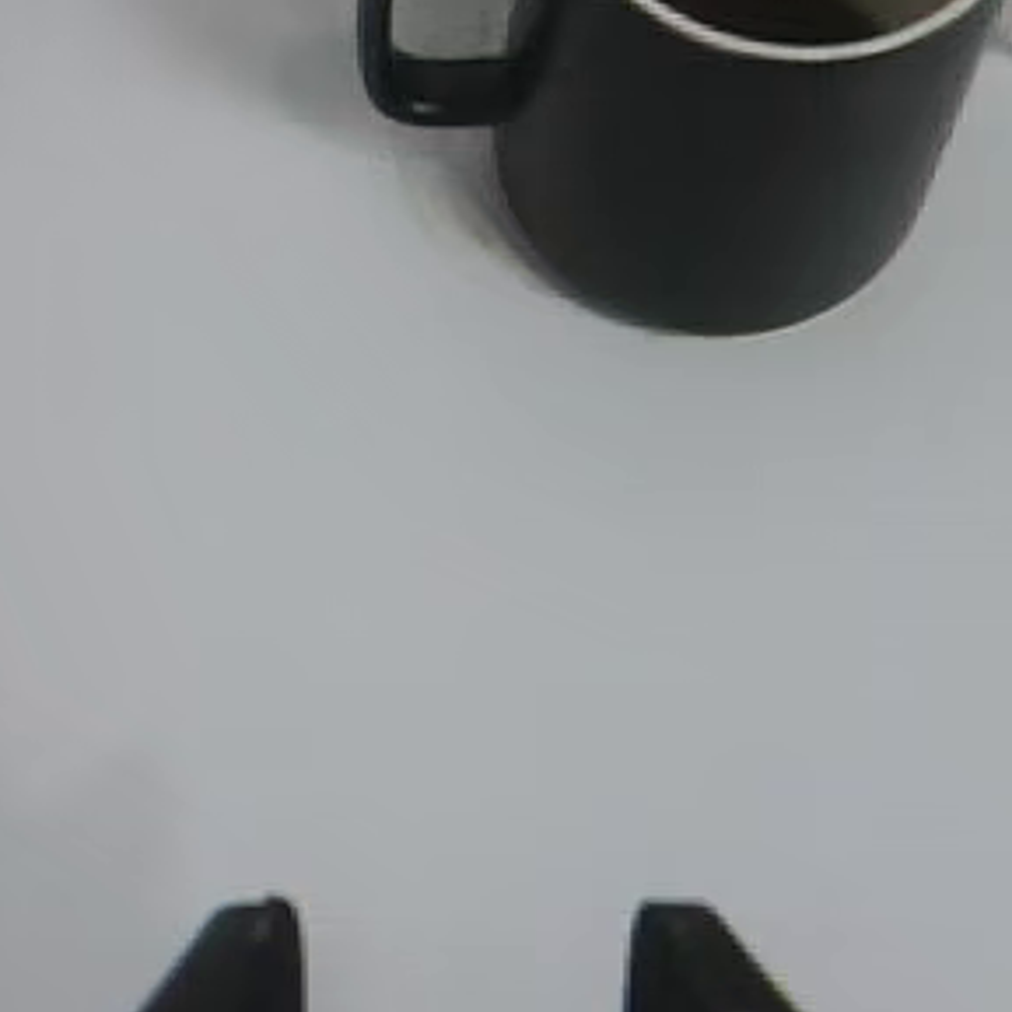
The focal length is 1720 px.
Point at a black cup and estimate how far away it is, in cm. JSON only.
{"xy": [716, 180], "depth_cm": 30.9}
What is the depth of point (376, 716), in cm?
32.1
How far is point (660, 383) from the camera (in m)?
0.348
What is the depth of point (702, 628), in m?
0.329
